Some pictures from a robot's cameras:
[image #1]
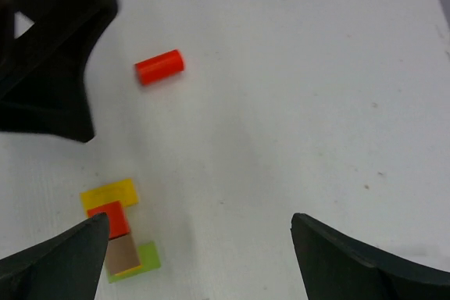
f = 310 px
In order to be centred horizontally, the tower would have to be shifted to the right.
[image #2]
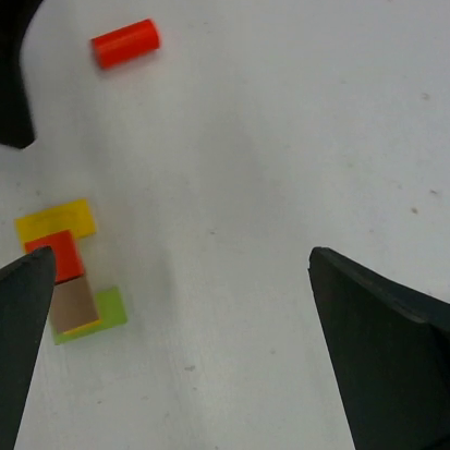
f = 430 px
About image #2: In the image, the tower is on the left.
